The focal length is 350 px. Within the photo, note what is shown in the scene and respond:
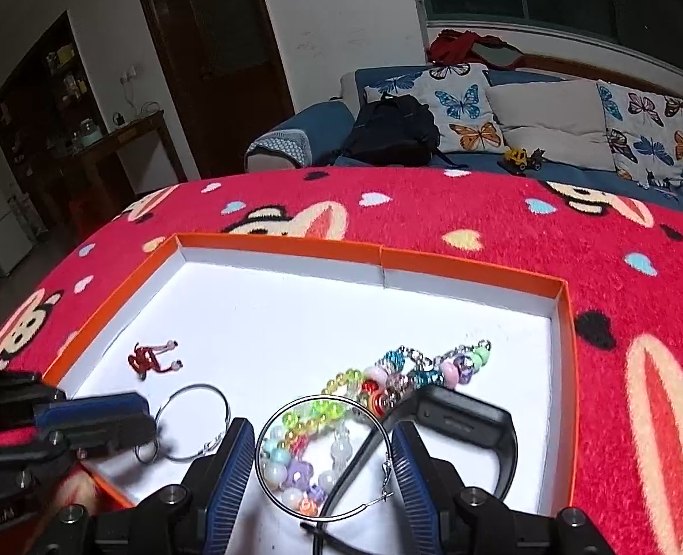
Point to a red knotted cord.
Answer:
(149, 359)

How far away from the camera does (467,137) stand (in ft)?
4.468

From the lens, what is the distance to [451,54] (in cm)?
144.2

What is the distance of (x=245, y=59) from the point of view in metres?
1.928

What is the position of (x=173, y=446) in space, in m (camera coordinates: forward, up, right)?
(0.156, -0.086, -0.089)

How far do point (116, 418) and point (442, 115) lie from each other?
160.1 centimetres

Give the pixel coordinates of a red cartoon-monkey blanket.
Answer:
(664,310)

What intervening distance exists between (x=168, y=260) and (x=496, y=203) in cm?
29.8

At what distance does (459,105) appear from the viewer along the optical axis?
4.564 ft

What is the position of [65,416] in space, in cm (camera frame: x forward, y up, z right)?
(11.5, -5.8, -12.6)

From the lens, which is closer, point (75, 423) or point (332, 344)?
point (75, 423)

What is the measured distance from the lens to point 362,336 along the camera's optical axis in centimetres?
19.9

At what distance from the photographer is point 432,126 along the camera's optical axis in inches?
51.17

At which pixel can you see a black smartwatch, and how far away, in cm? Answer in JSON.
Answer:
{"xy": [468, 431], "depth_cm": 13.4}

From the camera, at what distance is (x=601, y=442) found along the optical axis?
4.88 inches

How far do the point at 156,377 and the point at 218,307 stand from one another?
2.67 inches

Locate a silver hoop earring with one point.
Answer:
(195, 425)

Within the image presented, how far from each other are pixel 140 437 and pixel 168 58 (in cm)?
253.9

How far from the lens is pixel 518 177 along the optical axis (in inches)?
13.86

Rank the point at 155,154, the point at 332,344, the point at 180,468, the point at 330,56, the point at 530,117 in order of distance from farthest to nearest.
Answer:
the point at 155,154
the point at 330,56
the point at 530,117
the point at 332,344
the point at 180,468

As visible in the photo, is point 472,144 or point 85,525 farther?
point 472,144
